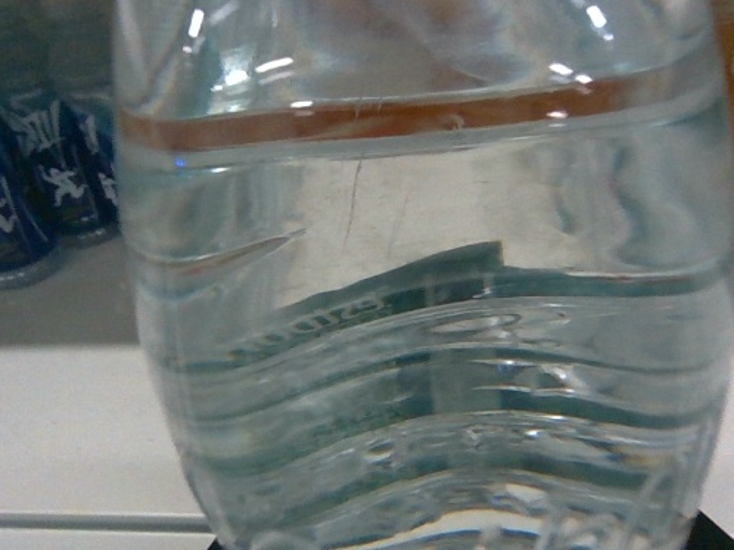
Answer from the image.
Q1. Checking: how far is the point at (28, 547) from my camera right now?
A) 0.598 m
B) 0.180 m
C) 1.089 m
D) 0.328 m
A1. D

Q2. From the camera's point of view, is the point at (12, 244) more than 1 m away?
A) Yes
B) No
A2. B

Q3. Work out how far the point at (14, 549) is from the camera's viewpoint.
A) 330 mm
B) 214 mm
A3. A

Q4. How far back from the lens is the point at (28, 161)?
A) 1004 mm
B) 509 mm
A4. B

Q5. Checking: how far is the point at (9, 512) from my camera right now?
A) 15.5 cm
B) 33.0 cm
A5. B

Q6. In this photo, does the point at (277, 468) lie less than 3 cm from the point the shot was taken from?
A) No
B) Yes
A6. A

